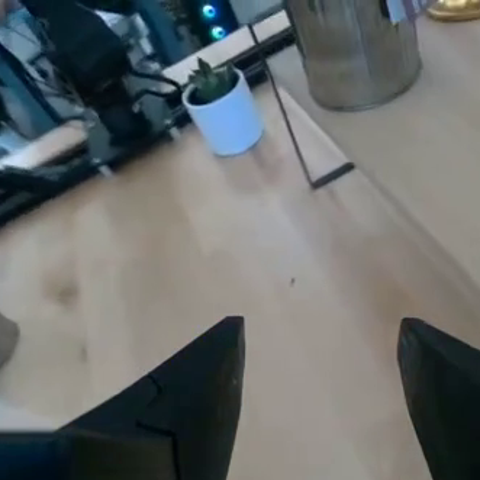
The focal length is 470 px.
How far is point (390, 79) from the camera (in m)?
0.289
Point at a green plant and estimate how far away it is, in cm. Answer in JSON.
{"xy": [212, 80], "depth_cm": 53.5}
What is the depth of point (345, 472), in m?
0.312
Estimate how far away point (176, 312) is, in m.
0.447
